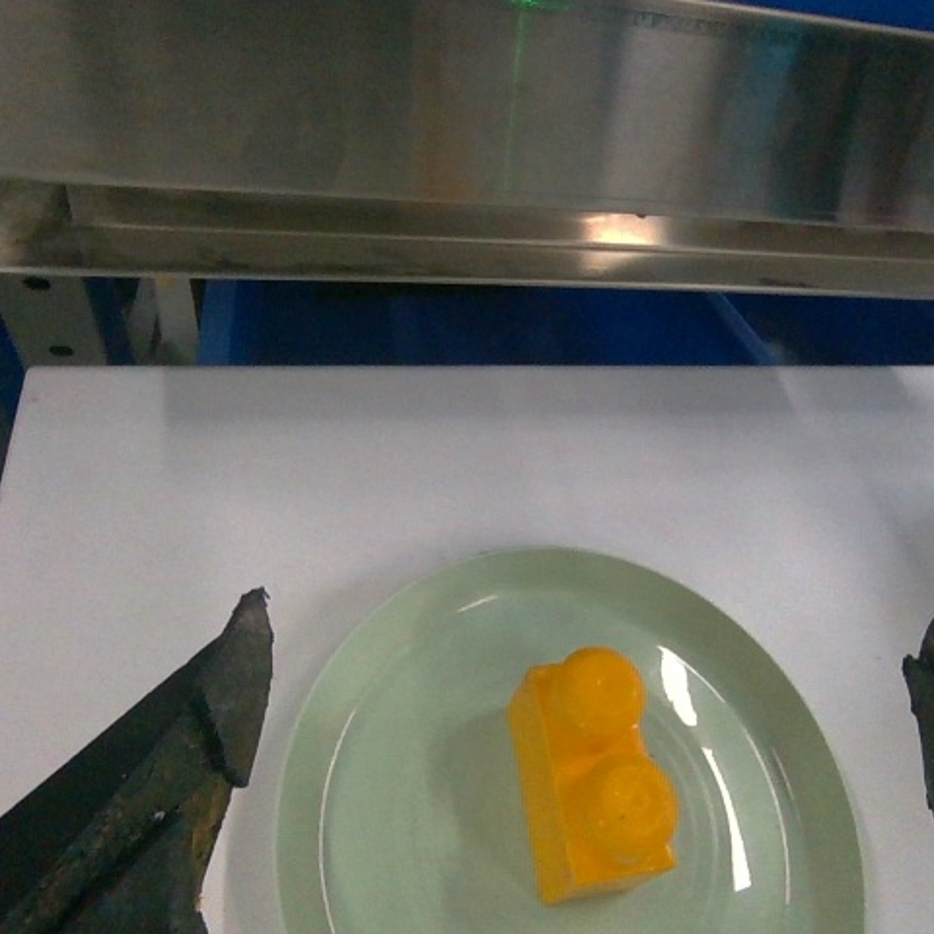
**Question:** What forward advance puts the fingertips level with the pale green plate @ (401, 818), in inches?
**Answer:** about 3.1 inches

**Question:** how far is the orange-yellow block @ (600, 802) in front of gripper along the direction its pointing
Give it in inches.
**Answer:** about 2.3 inches

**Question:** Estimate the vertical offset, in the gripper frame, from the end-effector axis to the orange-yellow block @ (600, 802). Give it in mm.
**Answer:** 103 millimetres down

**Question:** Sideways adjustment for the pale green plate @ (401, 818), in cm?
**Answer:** 4.3 centimetres left

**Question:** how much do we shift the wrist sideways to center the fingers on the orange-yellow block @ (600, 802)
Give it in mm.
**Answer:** 13 millimetres right

